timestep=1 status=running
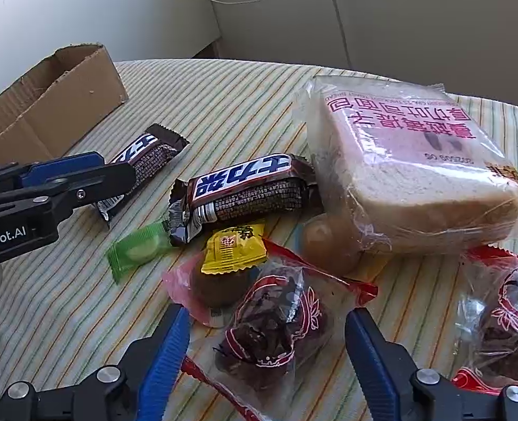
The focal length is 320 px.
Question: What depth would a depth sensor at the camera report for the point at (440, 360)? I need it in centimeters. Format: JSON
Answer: {"estimate_cm": 10.7}

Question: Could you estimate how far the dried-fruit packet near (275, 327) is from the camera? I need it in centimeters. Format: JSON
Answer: {"estimate_cm": 10.0}

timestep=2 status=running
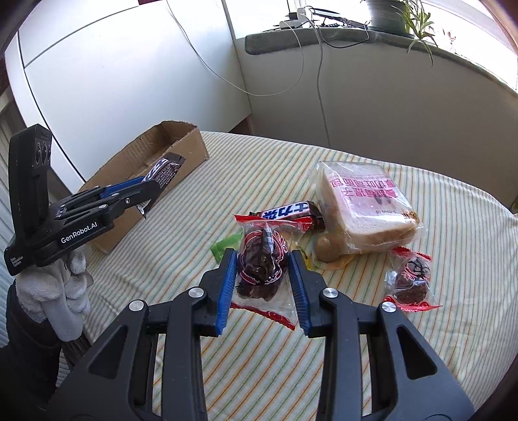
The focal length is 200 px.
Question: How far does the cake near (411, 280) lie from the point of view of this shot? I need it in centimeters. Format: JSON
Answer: {"estimate_cm": 11.6}

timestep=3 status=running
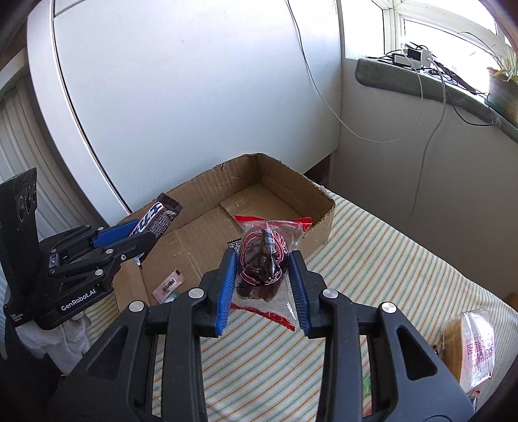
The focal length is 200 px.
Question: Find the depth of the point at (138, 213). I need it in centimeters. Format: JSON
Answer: {"estimate_cm": 24.5}

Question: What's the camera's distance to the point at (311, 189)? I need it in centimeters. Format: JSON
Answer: {"estimate_cm": 23.9}

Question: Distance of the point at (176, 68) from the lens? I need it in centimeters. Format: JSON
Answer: {"estimate_cm": 21.2}

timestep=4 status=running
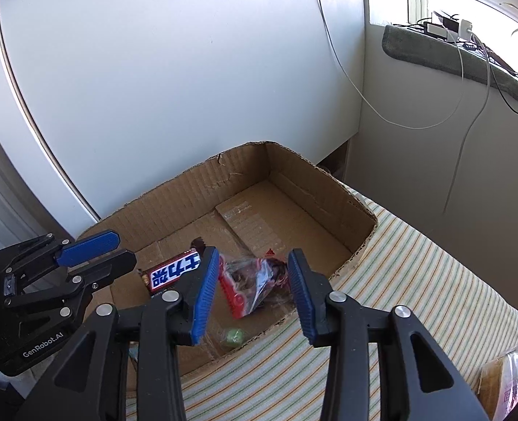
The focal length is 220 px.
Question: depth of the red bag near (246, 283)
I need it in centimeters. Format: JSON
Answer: {"estimate_cm": 16.3}

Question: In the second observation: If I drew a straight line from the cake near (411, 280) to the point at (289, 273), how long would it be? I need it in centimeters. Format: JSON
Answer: {"estimate_cm": 10.5}

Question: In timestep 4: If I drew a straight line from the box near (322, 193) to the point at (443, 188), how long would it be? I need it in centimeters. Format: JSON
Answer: {"estimate_cm": 45.7}

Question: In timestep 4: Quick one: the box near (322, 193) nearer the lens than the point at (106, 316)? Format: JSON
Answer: {"estimate": false}

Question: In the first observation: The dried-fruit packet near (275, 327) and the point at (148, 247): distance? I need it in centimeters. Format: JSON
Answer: {"estimate_cm": 9.6}

